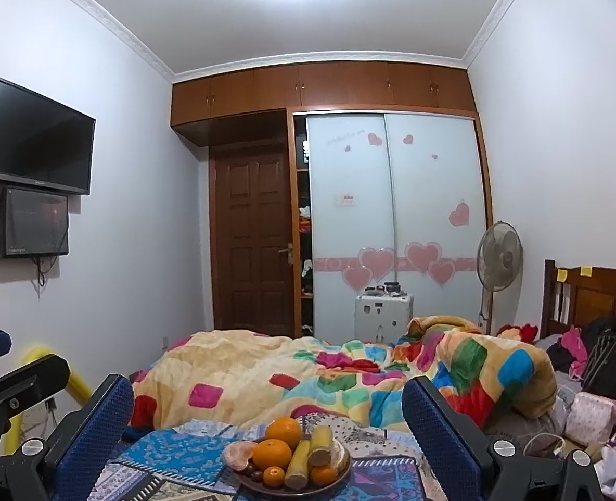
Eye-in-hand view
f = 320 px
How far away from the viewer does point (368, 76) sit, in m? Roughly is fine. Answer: That's 2.31 metres.
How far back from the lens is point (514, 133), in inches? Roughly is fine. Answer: The depth is 68 inches.
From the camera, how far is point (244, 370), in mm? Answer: 966 millimetres or so.
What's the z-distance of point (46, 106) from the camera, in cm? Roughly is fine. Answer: Approximately 100 centimetres.
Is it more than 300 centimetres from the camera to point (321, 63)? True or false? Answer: False
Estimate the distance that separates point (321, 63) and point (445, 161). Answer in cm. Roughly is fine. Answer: That's roughly 124 centimetres.
